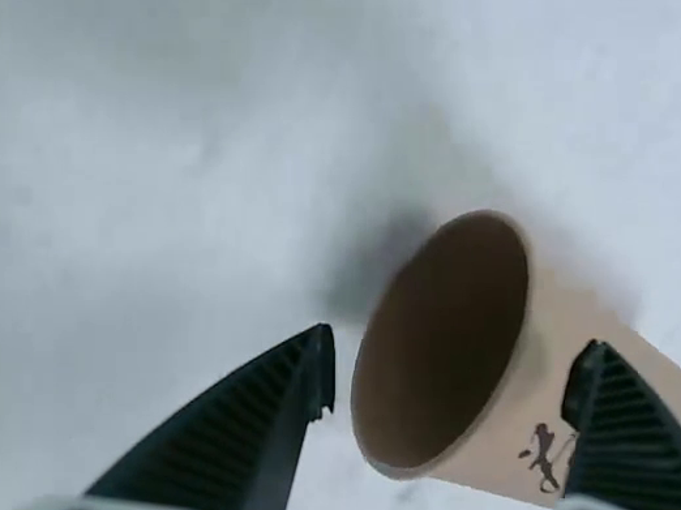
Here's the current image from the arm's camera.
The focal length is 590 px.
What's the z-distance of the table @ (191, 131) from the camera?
Estimated at 7.0 in.
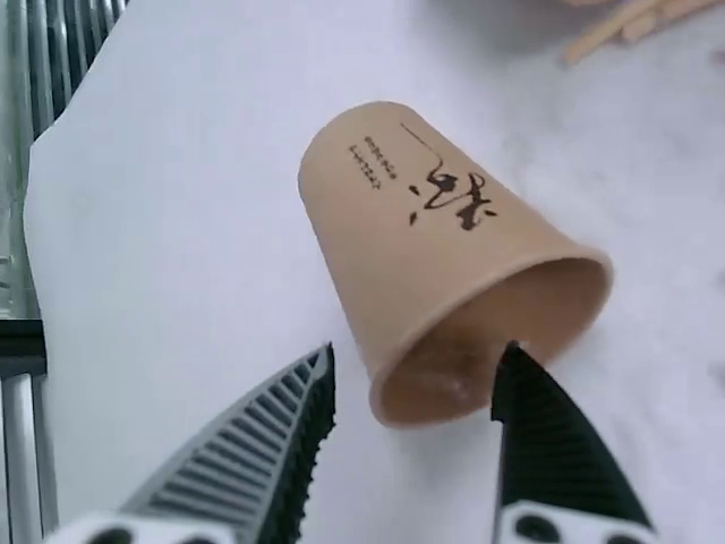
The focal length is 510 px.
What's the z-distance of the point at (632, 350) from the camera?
Estimated at 6.2 in.
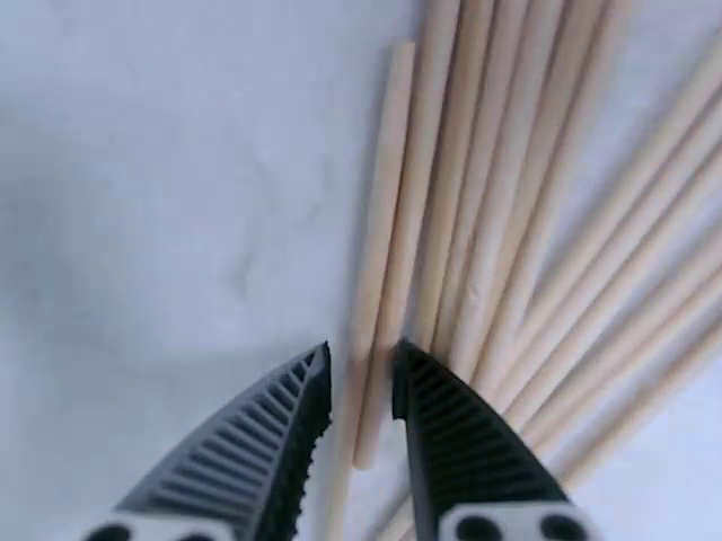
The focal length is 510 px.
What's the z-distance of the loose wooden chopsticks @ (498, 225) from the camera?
Estimated at 4.5 in.
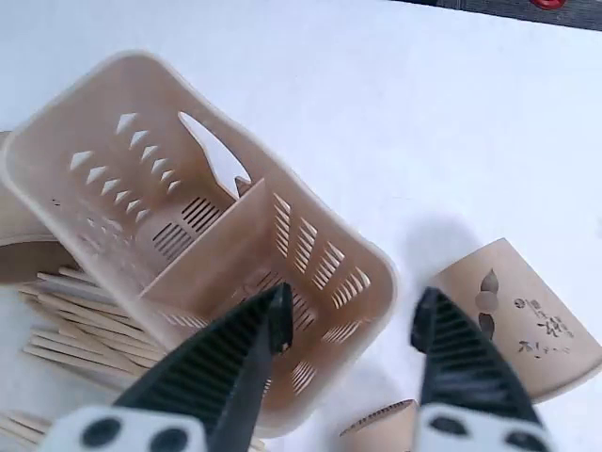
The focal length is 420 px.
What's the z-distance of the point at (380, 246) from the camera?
Estimated at 12.3 in.
